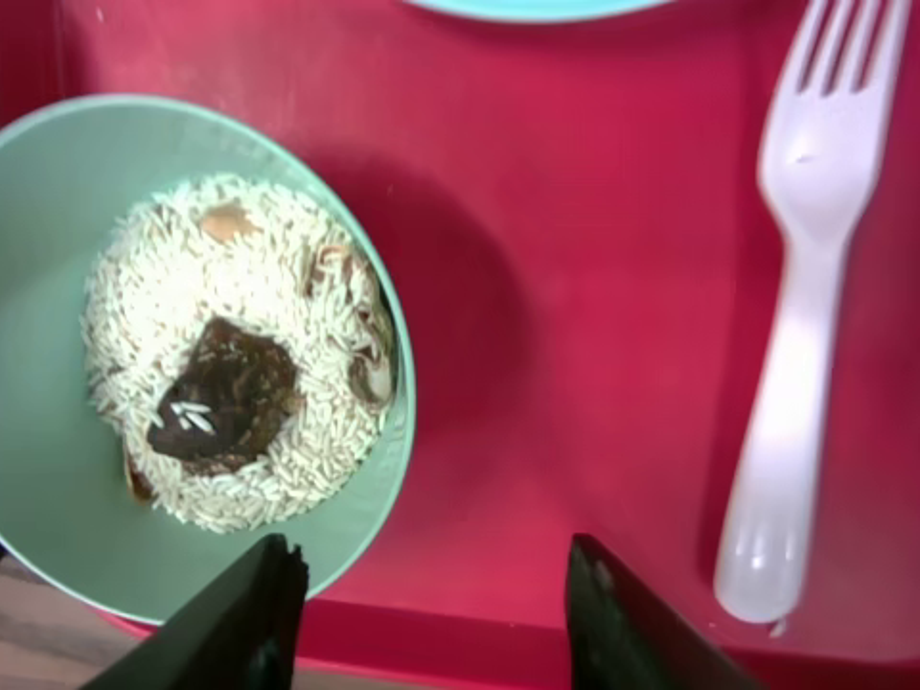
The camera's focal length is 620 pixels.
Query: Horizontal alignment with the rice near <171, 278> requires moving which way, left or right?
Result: For the rice near <171, 278>, it's left.
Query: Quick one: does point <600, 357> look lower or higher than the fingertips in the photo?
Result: In the photo, point <600, 357> appears higher than the fingertips.
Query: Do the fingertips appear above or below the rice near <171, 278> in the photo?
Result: The fingertips appear below the rice near <171, 278> in the photo.
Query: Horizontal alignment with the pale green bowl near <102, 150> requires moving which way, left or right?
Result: For the pale green bowl near <102, 150>, it's left.
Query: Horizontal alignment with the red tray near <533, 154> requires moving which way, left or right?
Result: For the red tray near <533, 154>, it's right.
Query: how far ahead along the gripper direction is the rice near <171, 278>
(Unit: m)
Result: 0.082 metres along the approach axis.
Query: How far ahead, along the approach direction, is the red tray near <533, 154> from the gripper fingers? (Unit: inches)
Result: 3.6 inches forward.
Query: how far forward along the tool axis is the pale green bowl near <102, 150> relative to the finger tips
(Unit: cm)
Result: It's 7.3 centimetres.
